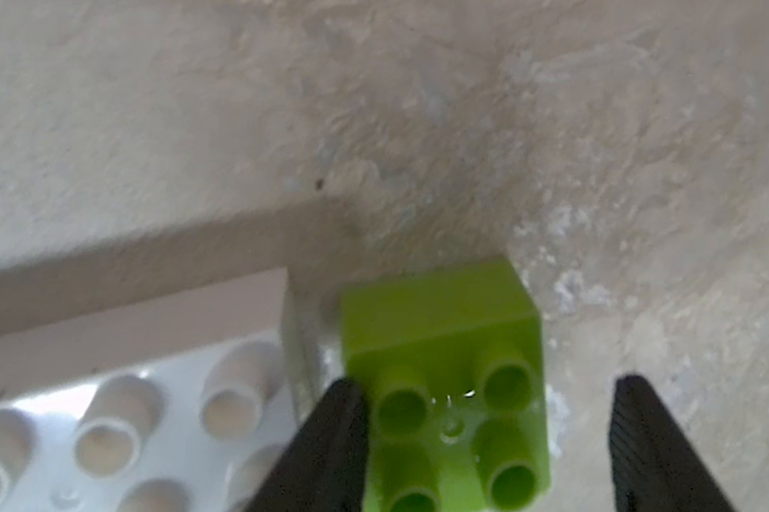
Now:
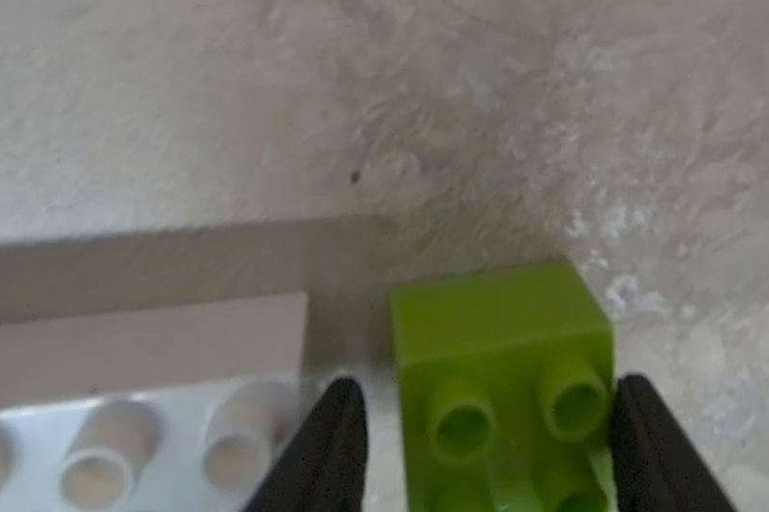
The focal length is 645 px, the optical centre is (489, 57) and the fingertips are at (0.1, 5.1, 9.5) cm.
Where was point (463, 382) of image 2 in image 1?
[403, 367]
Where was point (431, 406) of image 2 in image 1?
[374, 390]
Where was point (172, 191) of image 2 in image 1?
[150, 200]
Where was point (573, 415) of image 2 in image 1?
[505, 395]
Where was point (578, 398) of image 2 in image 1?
[508, 379]
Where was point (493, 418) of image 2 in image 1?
[429, 399]
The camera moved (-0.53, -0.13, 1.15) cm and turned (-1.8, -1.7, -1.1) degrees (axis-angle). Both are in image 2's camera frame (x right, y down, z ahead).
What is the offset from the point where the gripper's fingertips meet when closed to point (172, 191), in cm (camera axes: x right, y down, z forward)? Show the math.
Match in image 1: (150, 200)
Lens distortion: small, but non-square pixels can throw off triangulation
Depth by eye ≈ 9.6 cm
Right of the camera = (x − centre x) × depth ÷ focal length = (172 − 489) × 9.6 ÷ 645 = -4.7 cm
Down from the camera = (y − centre y) × depth ÷ focal length = (191 − 57) × 9.6 ÷ 645 = 2.0 cm
Offset = (right, down, depth) − fingertips = (-4.7, 2.0, 9.6) − (0.1, 5.1, 9.5) = (-4.8, -3.1, 0.1) cm
Between the fingers? no
